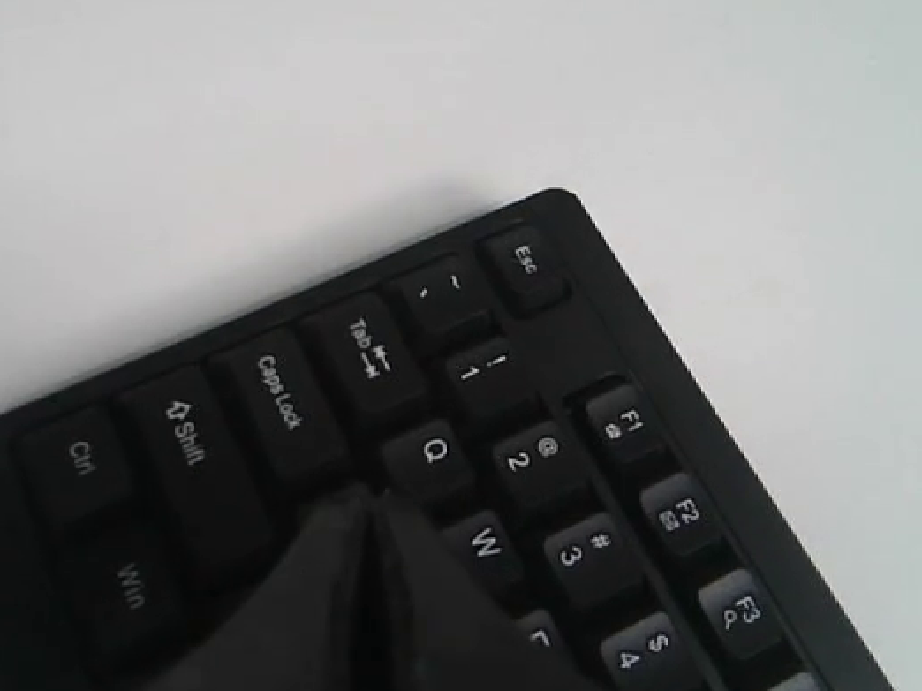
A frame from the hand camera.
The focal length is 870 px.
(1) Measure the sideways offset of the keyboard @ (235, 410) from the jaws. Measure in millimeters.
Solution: 24 millimeters to the left.
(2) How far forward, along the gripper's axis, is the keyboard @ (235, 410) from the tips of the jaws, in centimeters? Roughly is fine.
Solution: About 5 centimeters.
